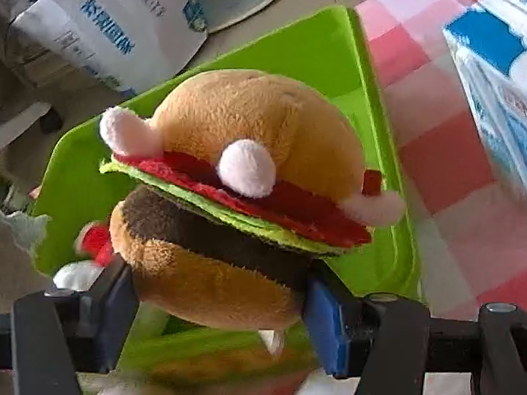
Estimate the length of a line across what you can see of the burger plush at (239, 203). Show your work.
True size ~ 5.5 cm
Edges: (167, 97), (303, 296)
Apparent size = sqrt((303 - 167)**2 + (296 - 97)**2) = 241 px
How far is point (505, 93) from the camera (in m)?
0.18
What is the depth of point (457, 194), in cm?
27.2
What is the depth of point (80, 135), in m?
0.42
